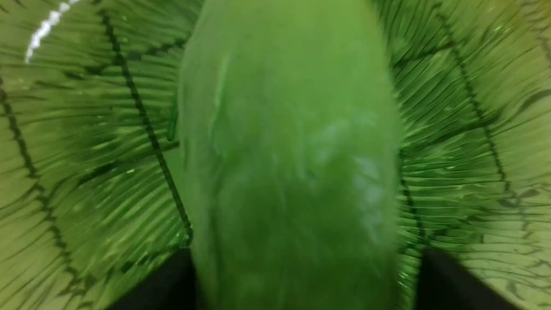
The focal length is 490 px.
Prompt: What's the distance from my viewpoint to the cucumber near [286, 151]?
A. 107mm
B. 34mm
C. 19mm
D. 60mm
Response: A.

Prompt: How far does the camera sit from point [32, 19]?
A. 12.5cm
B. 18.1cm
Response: B.

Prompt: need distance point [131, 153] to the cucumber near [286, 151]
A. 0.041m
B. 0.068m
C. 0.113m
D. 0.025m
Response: C.

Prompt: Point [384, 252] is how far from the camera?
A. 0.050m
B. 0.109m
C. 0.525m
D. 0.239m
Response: B.

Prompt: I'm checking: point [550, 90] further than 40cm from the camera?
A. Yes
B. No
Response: B.

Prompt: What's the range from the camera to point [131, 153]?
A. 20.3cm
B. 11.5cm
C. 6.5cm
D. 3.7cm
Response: A.

